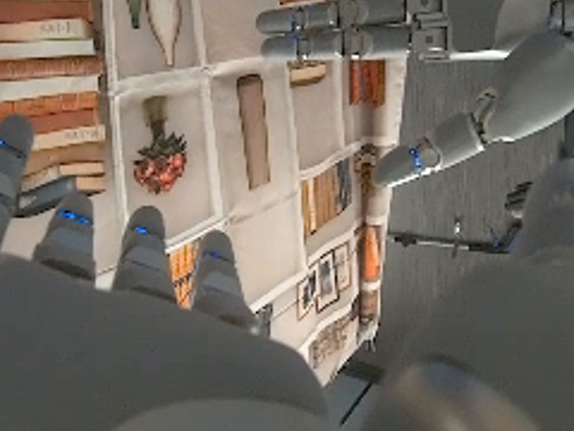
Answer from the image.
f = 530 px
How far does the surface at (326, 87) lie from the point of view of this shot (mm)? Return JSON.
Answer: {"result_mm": 1004}
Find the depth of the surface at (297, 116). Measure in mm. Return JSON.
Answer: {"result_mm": 923}
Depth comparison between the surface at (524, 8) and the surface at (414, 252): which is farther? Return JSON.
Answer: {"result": "surface at (414, 252)"}
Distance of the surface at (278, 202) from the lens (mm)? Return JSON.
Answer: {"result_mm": 892}
